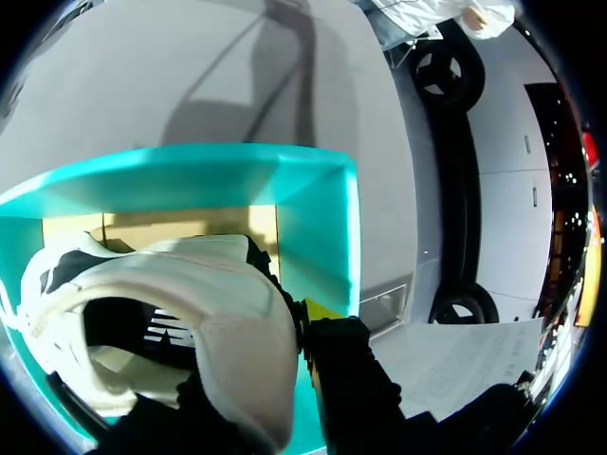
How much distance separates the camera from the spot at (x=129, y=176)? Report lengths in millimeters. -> 76 millimeters.
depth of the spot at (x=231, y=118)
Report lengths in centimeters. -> 21.1 centimeters.
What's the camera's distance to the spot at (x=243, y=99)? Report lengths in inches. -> 8.4 inches.
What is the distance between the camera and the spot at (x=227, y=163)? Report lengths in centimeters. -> 8.8 centimeters.
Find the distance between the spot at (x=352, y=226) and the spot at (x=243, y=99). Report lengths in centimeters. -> 21.8 centimeters.
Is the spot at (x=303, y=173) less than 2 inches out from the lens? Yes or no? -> No.
